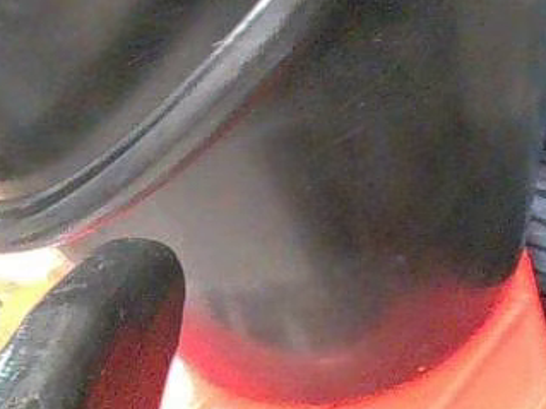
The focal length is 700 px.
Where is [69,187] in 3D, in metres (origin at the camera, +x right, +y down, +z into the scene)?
(-0.045, -0.004, 0.158)

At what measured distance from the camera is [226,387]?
0.364 metres

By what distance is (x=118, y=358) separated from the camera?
0.074 meters

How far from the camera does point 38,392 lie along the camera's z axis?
6.4cm

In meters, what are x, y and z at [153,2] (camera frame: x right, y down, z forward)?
(-0.022, -0.037, 0.129)

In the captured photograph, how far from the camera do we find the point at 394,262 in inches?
10.34

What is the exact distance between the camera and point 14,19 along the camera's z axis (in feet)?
0.442

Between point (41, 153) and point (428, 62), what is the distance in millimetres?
99

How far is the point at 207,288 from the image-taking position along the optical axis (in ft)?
0.841

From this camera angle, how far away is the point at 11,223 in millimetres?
173

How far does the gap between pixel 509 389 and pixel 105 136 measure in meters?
0.269

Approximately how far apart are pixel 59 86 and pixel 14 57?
0.010 m

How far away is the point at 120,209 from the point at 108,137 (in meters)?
0.018

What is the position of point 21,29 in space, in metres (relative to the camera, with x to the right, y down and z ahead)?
(-0.048, -0.033, 0.137)

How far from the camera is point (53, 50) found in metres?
0.140

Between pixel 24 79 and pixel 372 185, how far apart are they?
10.6 centimetres

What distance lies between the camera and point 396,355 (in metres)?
0.323
